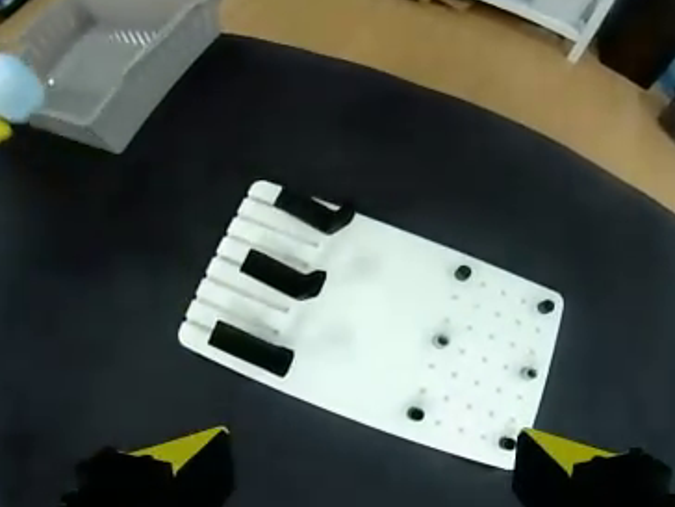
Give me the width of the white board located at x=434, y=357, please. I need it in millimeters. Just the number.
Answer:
158
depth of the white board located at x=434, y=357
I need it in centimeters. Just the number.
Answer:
30.6
